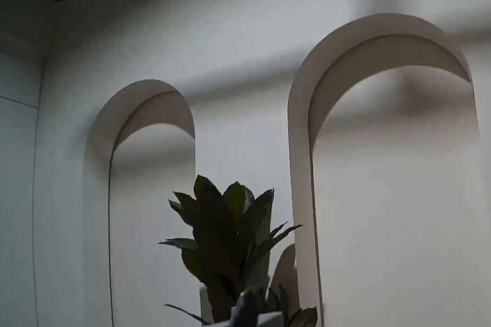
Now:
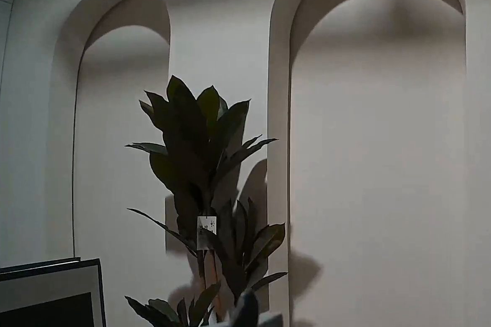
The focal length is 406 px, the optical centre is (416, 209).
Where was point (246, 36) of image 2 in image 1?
[266, 127]
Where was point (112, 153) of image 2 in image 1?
[146, 249]
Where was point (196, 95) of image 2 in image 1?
[222, 191]
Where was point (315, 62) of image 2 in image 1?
[334, 146]
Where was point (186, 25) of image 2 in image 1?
[208, 121]
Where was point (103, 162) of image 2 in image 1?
[138, 256]
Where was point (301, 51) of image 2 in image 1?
[319, 136]
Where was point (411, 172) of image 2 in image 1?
[437, 241]
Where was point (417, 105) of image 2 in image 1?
[436, 174]
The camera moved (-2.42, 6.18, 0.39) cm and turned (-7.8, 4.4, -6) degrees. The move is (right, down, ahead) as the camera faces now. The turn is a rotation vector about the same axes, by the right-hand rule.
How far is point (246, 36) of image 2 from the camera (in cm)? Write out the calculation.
In image 1: (266, 127)
Lens distortion: too large to triangulate
Depth ≈ 161.4 cm
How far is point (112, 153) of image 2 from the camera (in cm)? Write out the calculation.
In image 1: (146, 249)
Lens distortion: too large to triangulate
Depth ≈ 191.1 cm
